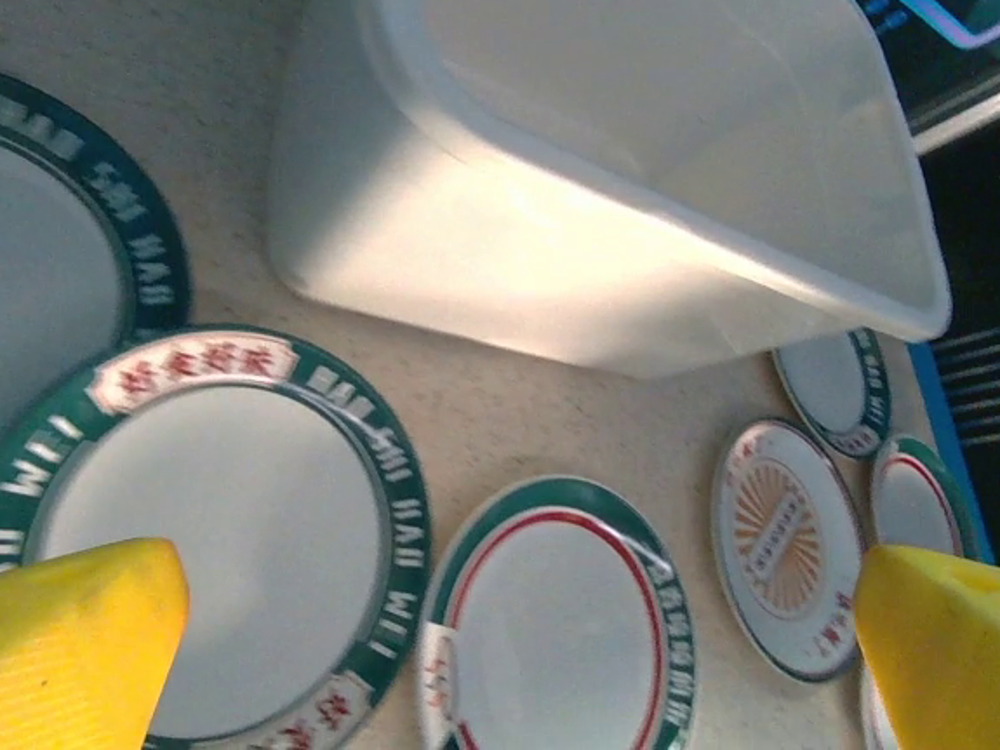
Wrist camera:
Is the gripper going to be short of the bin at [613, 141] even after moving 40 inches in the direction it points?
No
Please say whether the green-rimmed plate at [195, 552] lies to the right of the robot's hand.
No
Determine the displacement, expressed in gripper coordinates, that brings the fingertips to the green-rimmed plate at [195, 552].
Left 5.1 inches, then down 5.1 inches, then forward 5.2 inches
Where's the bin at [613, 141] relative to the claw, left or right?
right
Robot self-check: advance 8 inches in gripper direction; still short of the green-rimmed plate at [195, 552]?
No
